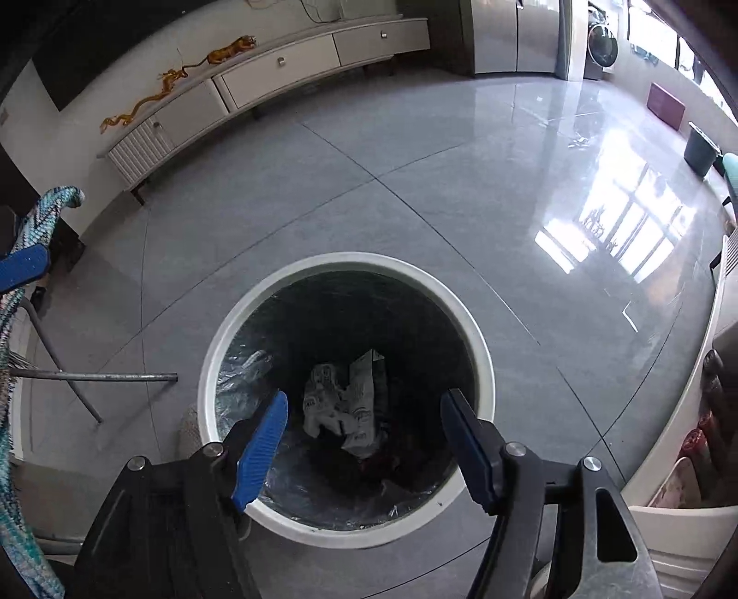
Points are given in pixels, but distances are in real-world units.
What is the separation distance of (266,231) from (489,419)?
0.678 metres

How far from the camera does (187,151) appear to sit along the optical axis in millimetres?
1042

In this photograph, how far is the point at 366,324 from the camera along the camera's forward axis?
13.02 inches

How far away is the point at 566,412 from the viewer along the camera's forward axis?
1.245 feet

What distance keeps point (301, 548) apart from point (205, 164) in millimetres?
1391

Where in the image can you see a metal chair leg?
(92,377)

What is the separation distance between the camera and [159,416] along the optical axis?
504 mm

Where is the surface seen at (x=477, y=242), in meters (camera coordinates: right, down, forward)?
(0.243, -0.169, 0.556)

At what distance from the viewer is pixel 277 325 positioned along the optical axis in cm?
29.1

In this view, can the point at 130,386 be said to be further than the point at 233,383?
Yes

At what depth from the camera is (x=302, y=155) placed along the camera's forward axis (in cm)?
82.6

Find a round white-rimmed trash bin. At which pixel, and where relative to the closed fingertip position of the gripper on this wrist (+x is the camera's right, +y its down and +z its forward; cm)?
[480,350], offset (8.6, -1.4, 7.0)

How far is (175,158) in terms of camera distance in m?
1.032

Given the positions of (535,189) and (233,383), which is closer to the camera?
(233,383)

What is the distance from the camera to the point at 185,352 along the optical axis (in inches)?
22.24

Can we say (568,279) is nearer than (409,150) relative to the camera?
Yes

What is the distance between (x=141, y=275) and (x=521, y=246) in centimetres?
111.8

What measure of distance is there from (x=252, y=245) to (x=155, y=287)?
0.365 m

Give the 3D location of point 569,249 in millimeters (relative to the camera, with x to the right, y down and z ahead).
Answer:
(473, -166, 511)

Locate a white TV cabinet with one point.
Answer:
[277,69]
